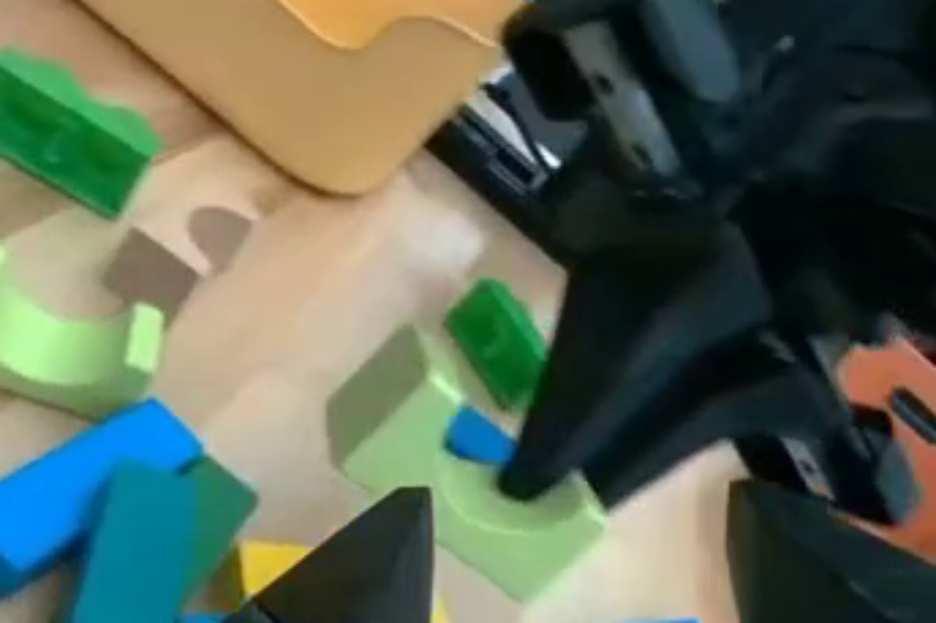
[request] How far is the green block at 82,142 in front of your fingers, counting only the gripper's forward direction? (in millimetres) Reply in plain English.
[reply] The approach depth from the fingertips to the green block at 82,142 is about 240 millimetres.
[request] left or right of the gripper, the green block at 82,142? Reply in plain English.
[reply] The green block at 82,142 lies to the gripper's left.
[request] Which way is the yellow-green block at 518,540 from the hand, and how far along each of the hand's axes? (in millimetres) Reply in plain English.
[reply] Relative to the jaws and in their own frame, the yellow-green block at 518,540 is 3 millimetres to the left, 54 millimetres down and 82 millimetres forward.
